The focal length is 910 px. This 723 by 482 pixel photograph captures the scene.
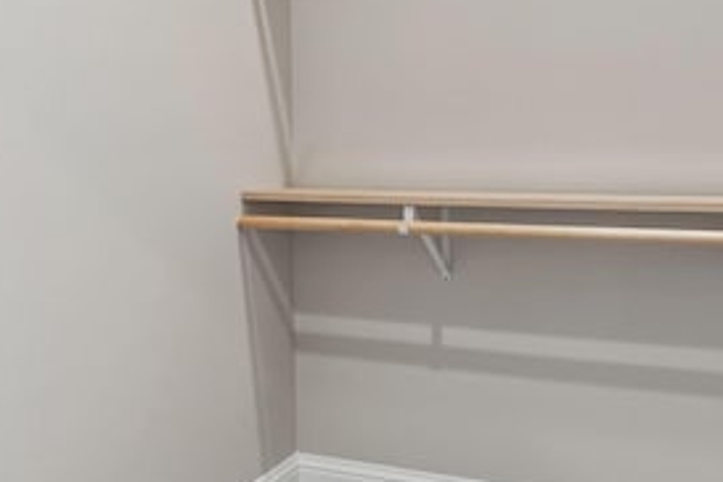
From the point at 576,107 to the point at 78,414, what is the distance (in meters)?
1.34

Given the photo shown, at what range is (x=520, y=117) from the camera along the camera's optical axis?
232 centimetres

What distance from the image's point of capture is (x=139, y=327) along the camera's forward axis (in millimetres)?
2087

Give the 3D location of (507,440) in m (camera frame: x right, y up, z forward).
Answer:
(0.38, -0.51, 2.44)

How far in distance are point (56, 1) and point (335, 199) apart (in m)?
0.86

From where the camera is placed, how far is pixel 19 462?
1806 millimetres

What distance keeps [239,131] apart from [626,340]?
1116mm

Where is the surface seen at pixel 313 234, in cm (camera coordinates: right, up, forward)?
(-13, 3, 262)

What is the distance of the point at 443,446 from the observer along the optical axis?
8.29 feet

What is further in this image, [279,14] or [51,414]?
[279,14]

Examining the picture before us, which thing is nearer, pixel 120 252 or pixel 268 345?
pixel 120 252

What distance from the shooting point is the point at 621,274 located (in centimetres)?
225

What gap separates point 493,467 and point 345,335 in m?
0.53

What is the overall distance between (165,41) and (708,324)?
144cm

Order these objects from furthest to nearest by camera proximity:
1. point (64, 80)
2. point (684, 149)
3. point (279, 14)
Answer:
point (279, 14)
point (684, 149)
point (64, 80)

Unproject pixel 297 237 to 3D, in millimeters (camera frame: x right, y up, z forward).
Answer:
(-181, 19, 2646)

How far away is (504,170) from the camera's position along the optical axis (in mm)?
2356

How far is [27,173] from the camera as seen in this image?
69.3 inches

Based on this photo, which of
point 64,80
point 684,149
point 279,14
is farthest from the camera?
point 279,14

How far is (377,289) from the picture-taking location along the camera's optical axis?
2.56 metres

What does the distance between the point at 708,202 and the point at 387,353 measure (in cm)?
99

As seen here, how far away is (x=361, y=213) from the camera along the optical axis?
250 cm
